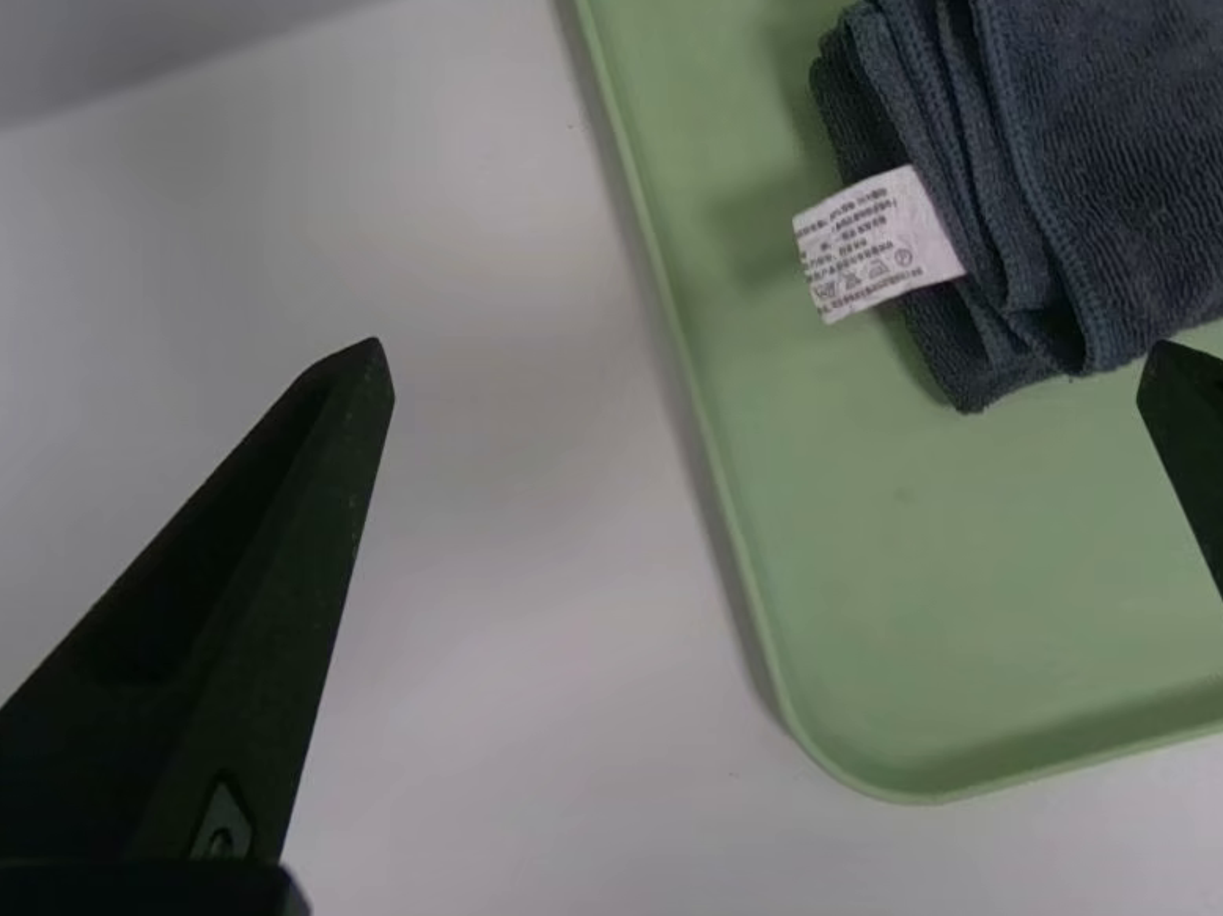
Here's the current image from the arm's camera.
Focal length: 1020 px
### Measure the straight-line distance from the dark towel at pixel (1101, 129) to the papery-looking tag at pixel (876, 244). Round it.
0.05 m

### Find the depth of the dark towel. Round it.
0.20 m

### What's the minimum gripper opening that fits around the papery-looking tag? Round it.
0.03 m

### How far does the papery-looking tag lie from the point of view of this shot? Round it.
0.21 m

